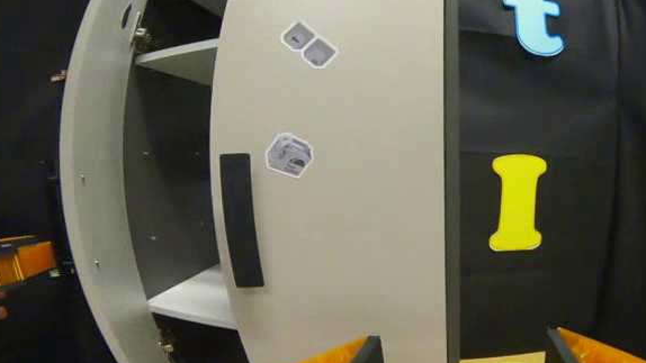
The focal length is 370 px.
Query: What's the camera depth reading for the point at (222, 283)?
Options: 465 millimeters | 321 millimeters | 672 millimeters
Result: 672 millimeters
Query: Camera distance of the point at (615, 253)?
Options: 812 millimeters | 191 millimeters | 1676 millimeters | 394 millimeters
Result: 812 millimeters
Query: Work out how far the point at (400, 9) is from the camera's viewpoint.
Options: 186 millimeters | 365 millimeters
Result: 365 millimeters
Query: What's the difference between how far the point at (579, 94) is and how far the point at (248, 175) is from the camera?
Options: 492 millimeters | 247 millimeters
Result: 492 millimeters
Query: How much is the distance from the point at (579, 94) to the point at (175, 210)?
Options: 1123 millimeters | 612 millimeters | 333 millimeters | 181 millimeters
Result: 1123 millimeters
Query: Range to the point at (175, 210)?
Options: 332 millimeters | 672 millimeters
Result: 672 millimeters
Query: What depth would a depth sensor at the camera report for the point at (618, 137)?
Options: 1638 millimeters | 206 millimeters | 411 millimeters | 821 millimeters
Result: 821 millimeters
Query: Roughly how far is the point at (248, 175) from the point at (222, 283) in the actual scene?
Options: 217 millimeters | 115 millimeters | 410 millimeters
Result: 410 millimeters
